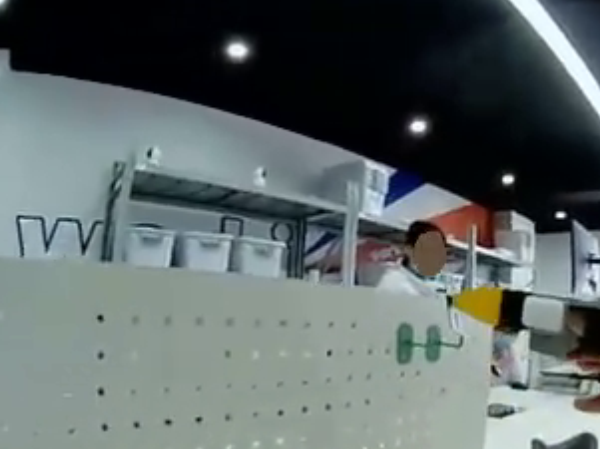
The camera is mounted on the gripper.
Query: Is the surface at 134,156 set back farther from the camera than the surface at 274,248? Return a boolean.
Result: false
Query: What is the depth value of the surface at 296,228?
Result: 11.0 feet
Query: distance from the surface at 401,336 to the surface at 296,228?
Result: 9.6 feet
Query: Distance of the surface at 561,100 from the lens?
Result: 9.7 feet
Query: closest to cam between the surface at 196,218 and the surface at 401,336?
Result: the surface at 401,336
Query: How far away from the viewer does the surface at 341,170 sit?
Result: 10.7 feet
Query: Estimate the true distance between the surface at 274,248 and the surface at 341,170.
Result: 3.5 feet
